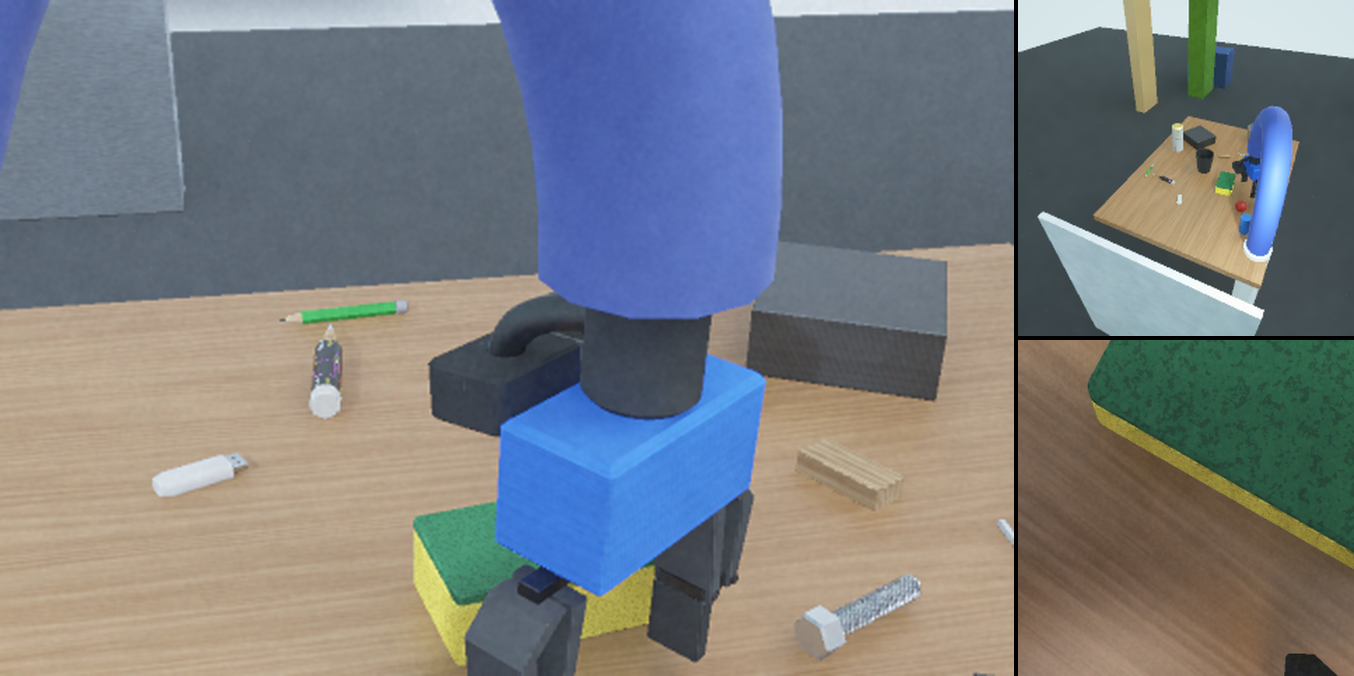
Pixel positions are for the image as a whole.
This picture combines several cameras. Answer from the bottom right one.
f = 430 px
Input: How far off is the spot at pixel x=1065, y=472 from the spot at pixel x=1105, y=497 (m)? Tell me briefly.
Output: The distance is about 0.014 metres.
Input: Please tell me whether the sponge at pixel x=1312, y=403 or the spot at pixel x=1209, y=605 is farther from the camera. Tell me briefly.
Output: I'd go with the spot at pixel x=1209, y=605.
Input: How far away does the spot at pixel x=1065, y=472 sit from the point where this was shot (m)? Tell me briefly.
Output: It's roughly 0.123 metres from the lens.
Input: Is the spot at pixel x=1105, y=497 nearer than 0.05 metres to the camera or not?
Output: No.
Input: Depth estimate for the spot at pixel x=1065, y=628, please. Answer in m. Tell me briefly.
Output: 0.125 metres.
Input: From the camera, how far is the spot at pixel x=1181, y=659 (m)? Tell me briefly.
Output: It's about 0.131 metres away.
